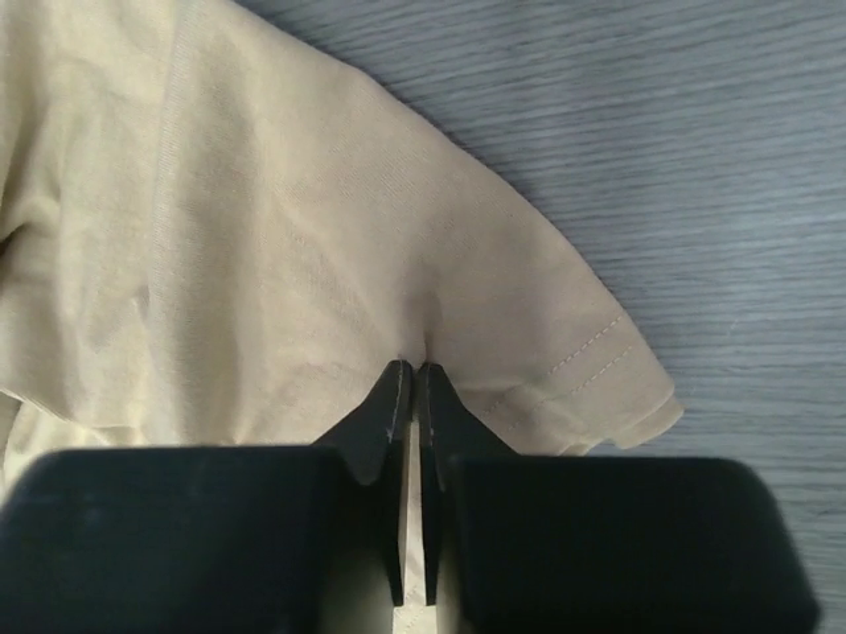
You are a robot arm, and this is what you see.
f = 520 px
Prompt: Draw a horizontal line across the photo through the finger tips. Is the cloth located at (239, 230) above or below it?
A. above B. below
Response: A.

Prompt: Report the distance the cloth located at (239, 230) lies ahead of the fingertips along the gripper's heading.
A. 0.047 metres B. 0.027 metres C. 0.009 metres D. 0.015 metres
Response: B.

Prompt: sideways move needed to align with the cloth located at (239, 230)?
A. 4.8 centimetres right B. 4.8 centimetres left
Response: B.

